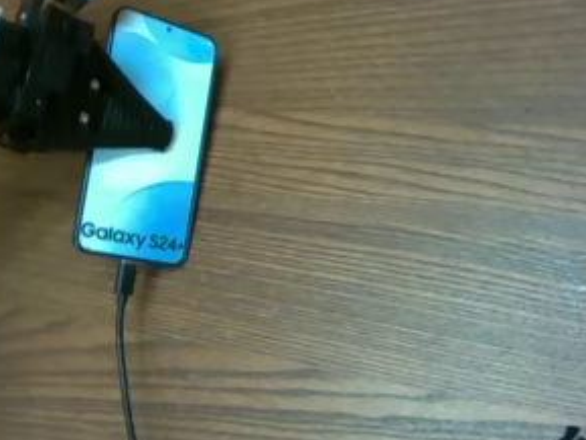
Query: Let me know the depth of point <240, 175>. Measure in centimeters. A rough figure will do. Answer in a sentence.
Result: The camera is separated from point <240, 175> by 44 cm.
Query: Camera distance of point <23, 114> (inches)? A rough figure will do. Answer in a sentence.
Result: Point <23, 114> has a depth from the camera of 14 in.
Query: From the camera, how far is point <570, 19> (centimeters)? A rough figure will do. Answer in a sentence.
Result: The camera sees point <570, 19> at a depth of 41 cm.
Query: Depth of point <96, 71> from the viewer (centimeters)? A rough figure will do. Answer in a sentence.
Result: The z-distance from the camera to point <96, 71> is 38 cm.
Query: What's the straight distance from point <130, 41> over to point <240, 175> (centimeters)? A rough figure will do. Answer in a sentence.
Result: Point <240, 175> lies at a distance from point <130, 41> of about 12 cm.
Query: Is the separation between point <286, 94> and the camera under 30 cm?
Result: no
